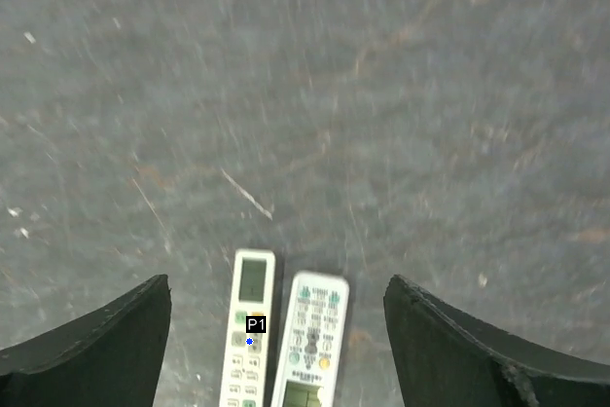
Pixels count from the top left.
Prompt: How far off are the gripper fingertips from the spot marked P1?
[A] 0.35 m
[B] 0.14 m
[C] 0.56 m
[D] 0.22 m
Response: D

